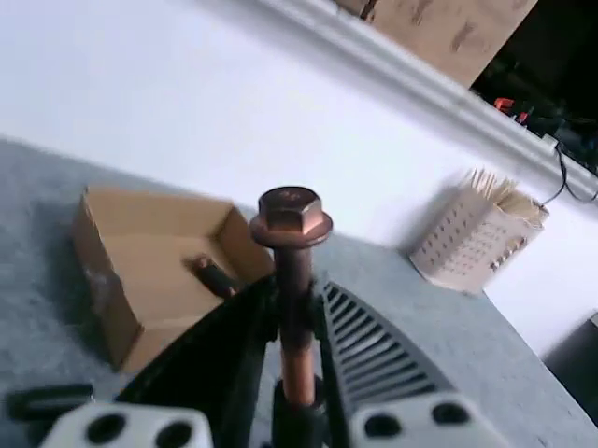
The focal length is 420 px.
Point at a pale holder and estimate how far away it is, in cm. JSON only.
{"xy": [471, 233], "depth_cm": 65.2}
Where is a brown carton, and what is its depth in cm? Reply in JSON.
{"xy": [439, 23], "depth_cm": 46.7}
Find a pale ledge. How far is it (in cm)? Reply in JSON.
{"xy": [402, 70], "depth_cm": 49.4}
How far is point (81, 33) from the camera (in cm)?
38.7
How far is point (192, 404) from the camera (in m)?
0.083
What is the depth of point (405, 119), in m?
0.576
